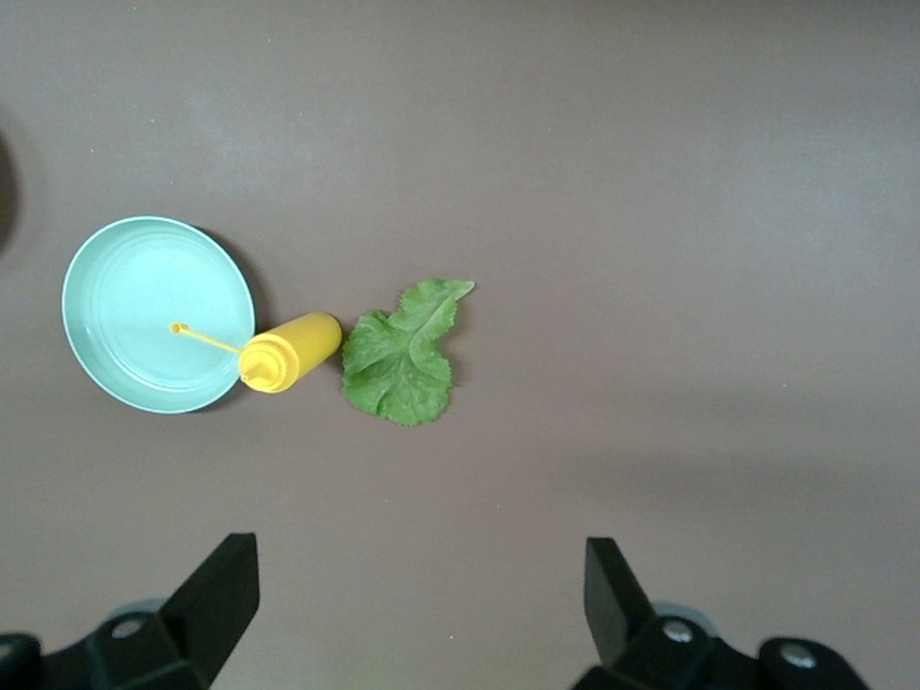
The horizontal and vertical correction to target the yellow bottle @ 282,352 is 0.12 m to the left and 0.03 m up.
With respect to the gripper tips, the lateral displacement of the lettuce leaf @ 397,380 is 0.05 m to the left.
Depth-wise, along the approach, the lettuce leaf @ 397,380 lies in front of the fingers by 0.40 m.
The approach-axis offset between the TCP and the yellow bottle @ 282,352 is 0.27 m.
